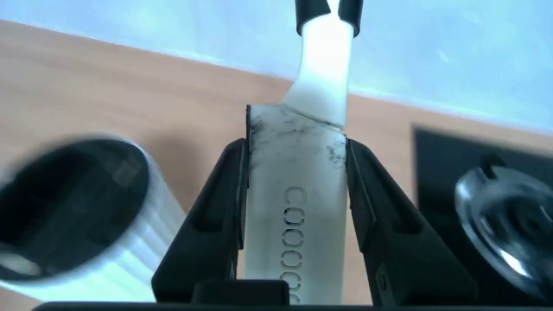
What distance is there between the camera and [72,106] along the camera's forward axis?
1.877 feet

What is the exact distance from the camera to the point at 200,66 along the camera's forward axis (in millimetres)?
665

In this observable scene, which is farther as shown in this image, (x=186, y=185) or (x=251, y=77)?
(x=251, y=77)

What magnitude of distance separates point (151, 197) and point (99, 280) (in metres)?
0.076

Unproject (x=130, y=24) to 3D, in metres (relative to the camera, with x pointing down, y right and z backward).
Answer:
(-0.291, -0.323, -0.638)

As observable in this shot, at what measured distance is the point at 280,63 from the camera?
23.59 inches

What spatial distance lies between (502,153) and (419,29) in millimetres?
283

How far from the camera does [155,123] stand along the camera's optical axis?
0.552 metres

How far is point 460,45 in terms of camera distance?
46.1cm

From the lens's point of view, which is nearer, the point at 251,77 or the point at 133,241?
the point at 133,241

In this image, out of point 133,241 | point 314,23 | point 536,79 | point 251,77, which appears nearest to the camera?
point 314,23

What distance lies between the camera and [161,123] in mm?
553

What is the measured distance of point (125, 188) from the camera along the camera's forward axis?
28.0cm

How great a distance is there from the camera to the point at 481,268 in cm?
40.3

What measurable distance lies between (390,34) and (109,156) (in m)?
0.464

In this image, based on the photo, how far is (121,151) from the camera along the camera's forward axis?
0.952ft

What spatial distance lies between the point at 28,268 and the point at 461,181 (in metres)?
0.586

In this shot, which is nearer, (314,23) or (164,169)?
(314,23)

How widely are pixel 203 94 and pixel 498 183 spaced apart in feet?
1.884

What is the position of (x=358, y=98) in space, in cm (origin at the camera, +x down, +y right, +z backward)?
(-11.5, 17.9, -59.7)

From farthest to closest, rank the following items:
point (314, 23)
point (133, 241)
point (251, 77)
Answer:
point (251, 77) > point (133, 241) > point (314, 23)

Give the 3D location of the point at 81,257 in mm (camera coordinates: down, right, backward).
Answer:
(92, -167, -246)

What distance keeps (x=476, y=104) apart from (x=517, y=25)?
154 millimetres
